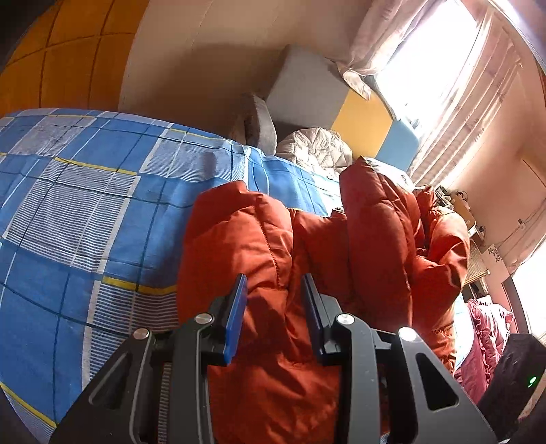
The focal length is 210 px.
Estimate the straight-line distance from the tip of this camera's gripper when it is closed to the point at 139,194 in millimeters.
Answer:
202

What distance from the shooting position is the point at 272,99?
0.85 metres

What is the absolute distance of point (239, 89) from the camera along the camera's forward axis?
1051 millimetres

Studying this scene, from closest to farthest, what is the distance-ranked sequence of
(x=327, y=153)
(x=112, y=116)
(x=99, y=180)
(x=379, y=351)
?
(x=379, y=351) < (x=99, y=180) < (x=112, y=116) < (x=327, y=153)

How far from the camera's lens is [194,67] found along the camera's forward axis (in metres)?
0.91

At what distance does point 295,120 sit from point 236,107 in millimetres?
444

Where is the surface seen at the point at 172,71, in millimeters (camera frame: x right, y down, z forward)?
(-605, -953, 906)

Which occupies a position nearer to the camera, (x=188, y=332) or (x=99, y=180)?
(x=188, y=332)

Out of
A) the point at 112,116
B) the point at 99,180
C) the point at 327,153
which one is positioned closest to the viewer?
the point at 99,180

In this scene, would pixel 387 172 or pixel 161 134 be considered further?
pixel 387 172

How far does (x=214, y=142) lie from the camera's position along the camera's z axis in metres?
0.36

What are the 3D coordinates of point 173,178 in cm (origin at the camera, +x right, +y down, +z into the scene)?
(-13.7, -7.0, 26.3)

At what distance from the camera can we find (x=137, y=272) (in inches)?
6.48

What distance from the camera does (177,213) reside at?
23.1 cm

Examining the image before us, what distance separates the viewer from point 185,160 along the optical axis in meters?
0.30

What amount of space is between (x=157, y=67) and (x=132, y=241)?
133.7 centimetres

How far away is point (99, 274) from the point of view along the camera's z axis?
14.2 centimetres

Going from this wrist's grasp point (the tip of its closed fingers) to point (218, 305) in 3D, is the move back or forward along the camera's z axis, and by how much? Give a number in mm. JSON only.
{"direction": "back", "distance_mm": 44}

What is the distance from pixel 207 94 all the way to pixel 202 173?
3.574 feet

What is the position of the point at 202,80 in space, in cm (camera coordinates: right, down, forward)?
(-42.0, -89.0, 98.2)

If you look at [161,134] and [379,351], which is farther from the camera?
[161,134]

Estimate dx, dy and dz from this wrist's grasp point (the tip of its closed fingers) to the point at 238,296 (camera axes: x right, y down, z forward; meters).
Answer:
(-0.016, -0.003, -0.037)

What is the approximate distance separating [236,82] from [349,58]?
66.6cm

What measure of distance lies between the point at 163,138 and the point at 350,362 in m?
0.39

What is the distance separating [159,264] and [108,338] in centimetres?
9.1

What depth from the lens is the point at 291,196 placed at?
14.39 inches

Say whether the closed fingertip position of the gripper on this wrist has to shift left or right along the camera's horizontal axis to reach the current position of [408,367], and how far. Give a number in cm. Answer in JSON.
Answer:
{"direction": "right", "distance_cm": 4.4}
